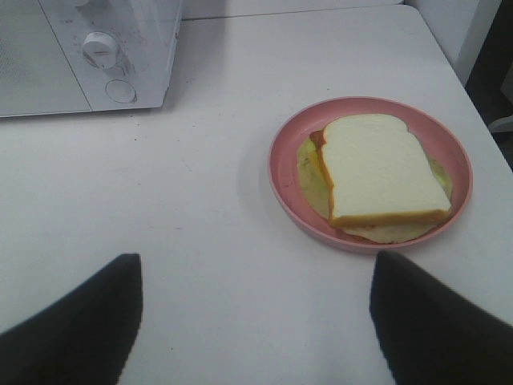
Q: left/right distance from the fingertips to the pink plate near (x=284, y=180)
A: Right: 3.7 cm.
Q: How far ahead of your fingertips is the sandwich near (x=381, y=173), counting only the way the gripper faces?
A: Approximately 26.1 cm.
Q: Do I correct left or right to get aligned with the sandwich near (x=381, y=173)?
A: Right.
